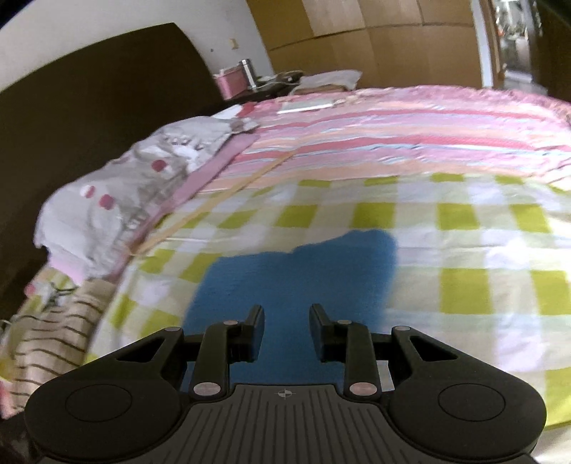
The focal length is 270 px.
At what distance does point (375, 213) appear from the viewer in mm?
348

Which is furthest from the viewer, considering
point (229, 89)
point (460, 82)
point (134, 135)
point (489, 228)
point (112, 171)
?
point (460, 82)

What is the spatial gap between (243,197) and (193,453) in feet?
1.661

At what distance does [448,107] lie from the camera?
23.09 inches

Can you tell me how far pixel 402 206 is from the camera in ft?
1.123

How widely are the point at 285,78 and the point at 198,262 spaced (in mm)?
1375

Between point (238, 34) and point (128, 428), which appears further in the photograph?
point (238, 34)

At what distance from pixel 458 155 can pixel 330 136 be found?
33.4cm

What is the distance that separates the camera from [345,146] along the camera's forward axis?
562 mm

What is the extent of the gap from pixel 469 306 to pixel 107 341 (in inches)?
18.42

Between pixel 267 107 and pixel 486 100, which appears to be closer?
pixel 486 100

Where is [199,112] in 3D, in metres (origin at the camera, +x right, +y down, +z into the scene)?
(-0.425, -0.663, 1.145)

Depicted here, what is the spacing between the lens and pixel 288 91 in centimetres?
126.0

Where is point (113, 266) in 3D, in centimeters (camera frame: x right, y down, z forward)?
(-32.4, 3.5, 42.4)

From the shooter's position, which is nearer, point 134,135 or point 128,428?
point 128,428

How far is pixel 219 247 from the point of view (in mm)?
399

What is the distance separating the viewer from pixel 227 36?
139.0cm

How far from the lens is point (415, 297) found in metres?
0.238

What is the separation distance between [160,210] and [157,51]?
3.104ft

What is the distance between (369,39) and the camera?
4.783 feet

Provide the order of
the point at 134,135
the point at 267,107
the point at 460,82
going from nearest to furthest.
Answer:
the point at 134,135 → the point at 267,107 → the point at 460,82

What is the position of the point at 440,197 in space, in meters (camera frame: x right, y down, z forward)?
(0.220, -0.071, 0.329)

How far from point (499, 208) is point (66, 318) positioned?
67.5 centimetres
